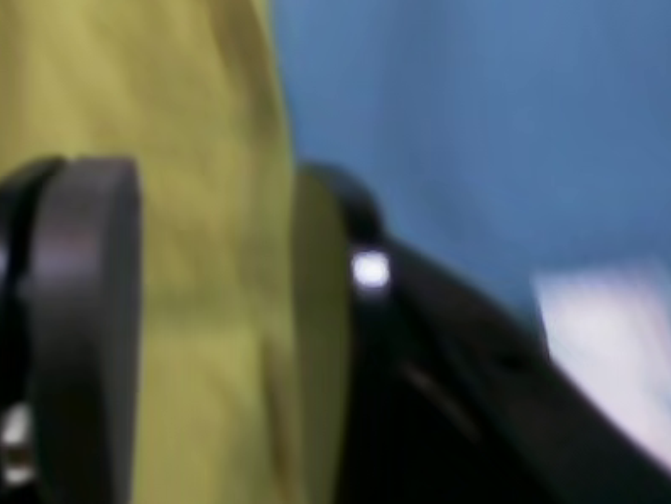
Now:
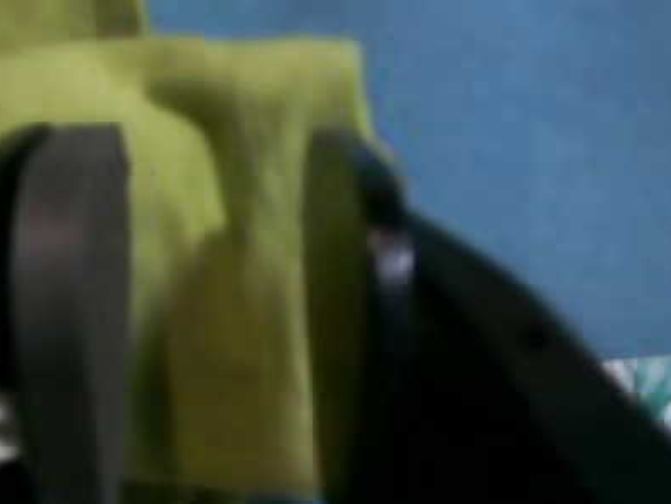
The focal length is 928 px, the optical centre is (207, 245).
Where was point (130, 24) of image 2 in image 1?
[284, 107]
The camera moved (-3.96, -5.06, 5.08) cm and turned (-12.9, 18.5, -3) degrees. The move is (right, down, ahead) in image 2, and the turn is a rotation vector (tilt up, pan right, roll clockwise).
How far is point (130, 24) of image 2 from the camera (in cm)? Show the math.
Match in image 1: (284, 107)
Lens distortion: small
Without the rotation = (284, 107) rotated by (12.9, -18.5, 3) degrees = (-12, -130)
Disparity in y = -130 - 24 = -154 px
Pixels from centre = -130 - 245 = -375 px
Depth = (focal length × move down - pixels from centre × move ahead) / disparity = (928 × (-5.06) - (-375) × 5.08) / (-154) = (-4695.68 - (-1905)) / (-154) = -2790.68 / (-154) = 18.1 cm
